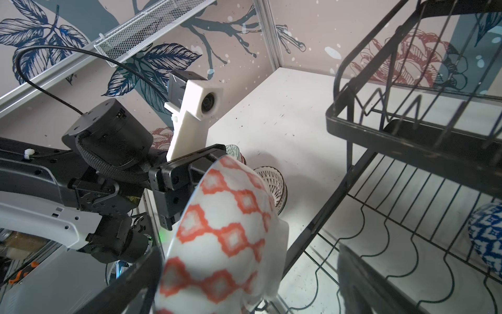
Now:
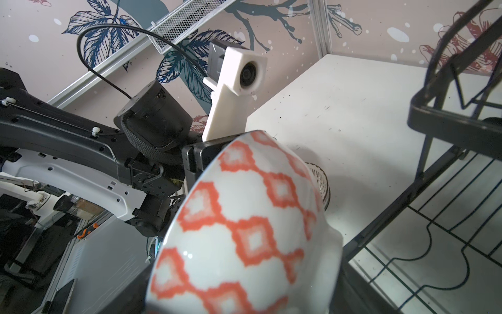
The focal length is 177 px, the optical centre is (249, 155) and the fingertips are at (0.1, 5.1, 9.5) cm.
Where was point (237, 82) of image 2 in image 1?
[199, 110]
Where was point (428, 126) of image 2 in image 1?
[342, 132]
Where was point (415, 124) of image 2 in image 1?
[332, 131]
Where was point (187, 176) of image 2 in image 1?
[156, 195]
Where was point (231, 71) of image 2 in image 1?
[193, 101]
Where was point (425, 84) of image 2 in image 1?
[334, 100]
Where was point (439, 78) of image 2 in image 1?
[341, 96]
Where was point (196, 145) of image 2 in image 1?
[163, 166]
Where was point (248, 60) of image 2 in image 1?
[208, 92]
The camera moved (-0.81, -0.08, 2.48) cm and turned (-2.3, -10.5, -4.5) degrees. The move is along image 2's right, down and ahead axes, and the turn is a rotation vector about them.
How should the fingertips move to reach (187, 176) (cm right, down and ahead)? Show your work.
In image 1: (156, 195)
Lens distortion: small
Without the rotation = (156, 195) rotated by (2.3, 10.5, 4.5) degrees = (192, 179)
Shift in x = 192 - 187 = 5 px, too small to triangulate
Estimated depth: about 16.9 cm
Right of the camera = (x - centre x) * depth / focal length = (187 - 249) * 16.9 / 177 = -5.9 cm
Down from the camera = (y - centre y) * depth / focal length = (176 - 155) * 16.9 / 177 = 2.0 cm
From the fingertips = (right, down, depth) - fingertips = (-5.9, 2.0, 16.9) - (0.1, 5.1, 9.5) = (-6.0, -3.1, 7.4) cm
Between the fingers? no
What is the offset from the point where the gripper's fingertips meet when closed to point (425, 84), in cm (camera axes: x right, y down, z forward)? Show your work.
In image 1: (334, 100)
Lens distortion: small
Without the rotation = (334, 100) rotated by (2.3, 10.5, 4.5) degrees = (385, 94)
Shift in x = 385 - 425 = -40 px
Pixels from centre = 385 - 249 = 136 px
Depth = (focal length * move right - pixels from centre * move ahead) / shift = (177 * (-0.81) - 136 * 2.48) / (-40) = (-143.37 - 337.28) / (-40) = -480.65 / (-40) = 12.0 cm
Right of the camera: about 12.0 cm
Down from the camera: about -4.5 cm
From the fingertips = (right, down, depth) - fingertips = (12.0, -4.5, 12.0) - (0.1, 5.1, 9.5) = (11.9, -9.6, 2.5) cm
Between the fingers? no
